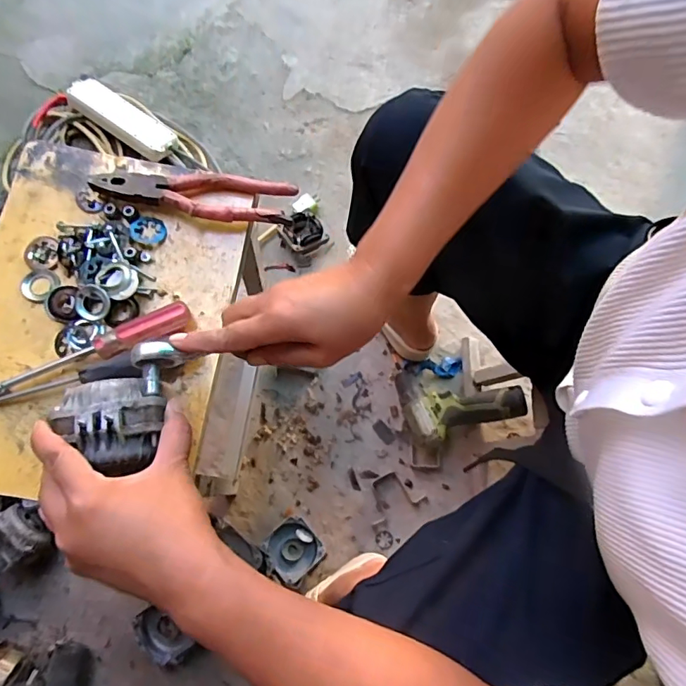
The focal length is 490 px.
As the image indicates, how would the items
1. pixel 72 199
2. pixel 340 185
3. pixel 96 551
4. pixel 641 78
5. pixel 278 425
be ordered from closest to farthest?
pixel 641 78 < pixel 96 551 < pixel 72 199 < pixel 278 425 < pixel 340 185

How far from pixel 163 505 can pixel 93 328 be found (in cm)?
21.1

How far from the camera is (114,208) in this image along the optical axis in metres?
0.471

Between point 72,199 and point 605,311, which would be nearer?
point 605,311

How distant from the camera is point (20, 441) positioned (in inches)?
16.22

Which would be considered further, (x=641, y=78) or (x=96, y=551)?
(x=96, y=551)

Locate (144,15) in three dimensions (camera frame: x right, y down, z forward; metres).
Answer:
(-0.467, -0.768, 1.157)

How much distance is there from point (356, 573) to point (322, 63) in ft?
3.381

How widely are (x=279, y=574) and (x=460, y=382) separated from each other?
17.59 inches

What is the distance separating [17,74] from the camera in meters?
1.083

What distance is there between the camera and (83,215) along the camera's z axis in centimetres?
47.4

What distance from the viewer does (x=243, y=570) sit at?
303 millimetres

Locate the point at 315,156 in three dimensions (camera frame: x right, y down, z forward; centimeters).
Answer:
(-5.8, -39.5, 104.2)

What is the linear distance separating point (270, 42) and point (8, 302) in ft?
3.075

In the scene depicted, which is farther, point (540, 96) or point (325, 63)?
point (325, 63)

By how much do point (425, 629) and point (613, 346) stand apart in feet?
0.819

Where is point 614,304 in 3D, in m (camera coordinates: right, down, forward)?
(0.163, -0.023, 0.298)

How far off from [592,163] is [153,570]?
3.582 ft

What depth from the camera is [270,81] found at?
1.082 meters

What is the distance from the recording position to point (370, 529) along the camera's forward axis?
82.4cm

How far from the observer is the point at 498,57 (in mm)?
308

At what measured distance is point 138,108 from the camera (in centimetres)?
99.3

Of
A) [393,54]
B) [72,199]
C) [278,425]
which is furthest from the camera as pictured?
[393,54]
